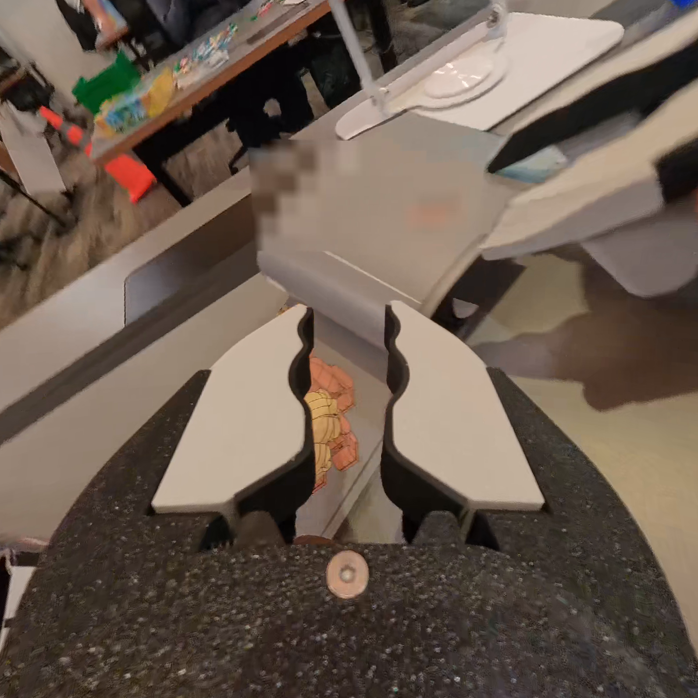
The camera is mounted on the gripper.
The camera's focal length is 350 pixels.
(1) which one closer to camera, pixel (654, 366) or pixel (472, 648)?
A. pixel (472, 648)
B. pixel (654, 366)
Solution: A.
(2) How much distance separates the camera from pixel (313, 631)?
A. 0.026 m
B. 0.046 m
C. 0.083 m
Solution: B.
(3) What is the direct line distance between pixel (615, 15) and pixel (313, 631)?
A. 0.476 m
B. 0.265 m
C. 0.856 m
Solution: A.
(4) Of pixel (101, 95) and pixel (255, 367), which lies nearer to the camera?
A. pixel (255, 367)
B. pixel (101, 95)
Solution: A.
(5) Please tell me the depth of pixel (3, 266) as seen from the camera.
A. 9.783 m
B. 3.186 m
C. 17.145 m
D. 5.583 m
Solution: B.
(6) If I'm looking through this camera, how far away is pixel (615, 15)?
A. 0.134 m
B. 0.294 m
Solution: B.
